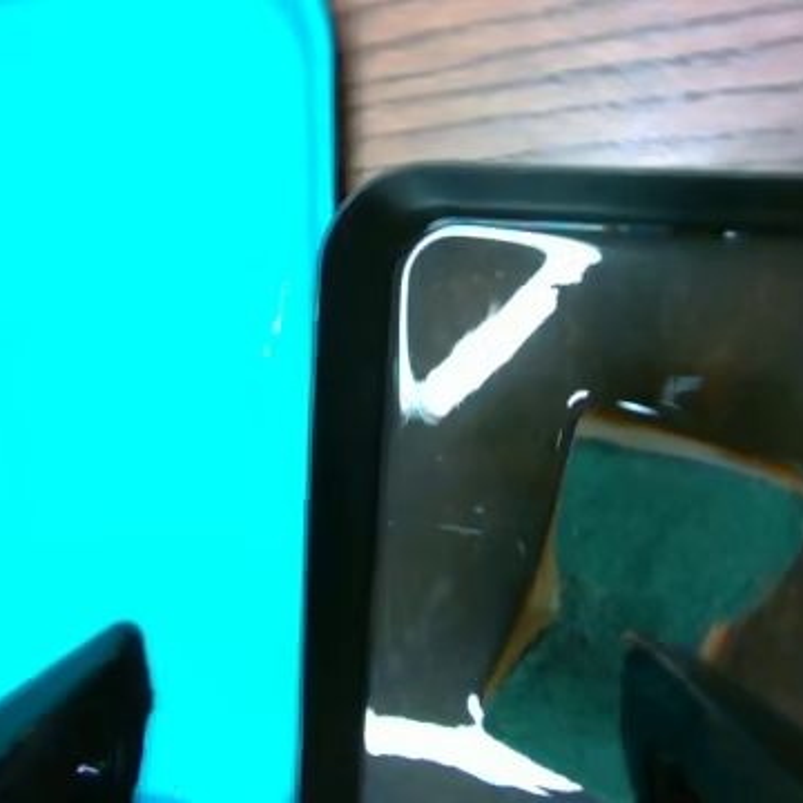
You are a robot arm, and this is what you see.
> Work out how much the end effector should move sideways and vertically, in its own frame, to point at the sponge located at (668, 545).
right by 67 mm, down by 31 mm
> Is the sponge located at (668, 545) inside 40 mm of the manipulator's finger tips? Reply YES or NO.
NO
